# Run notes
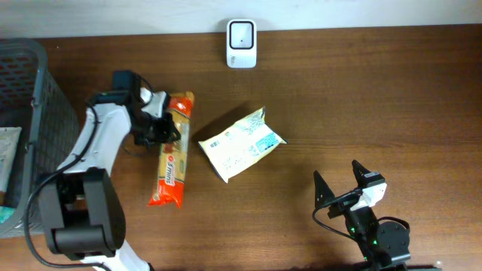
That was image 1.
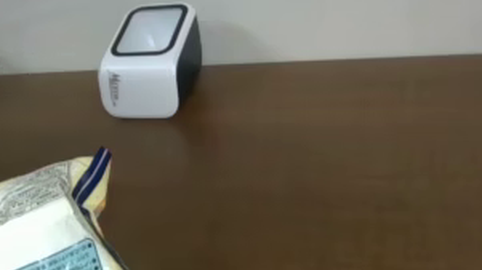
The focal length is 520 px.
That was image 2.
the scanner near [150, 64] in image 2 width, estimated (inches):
4.6
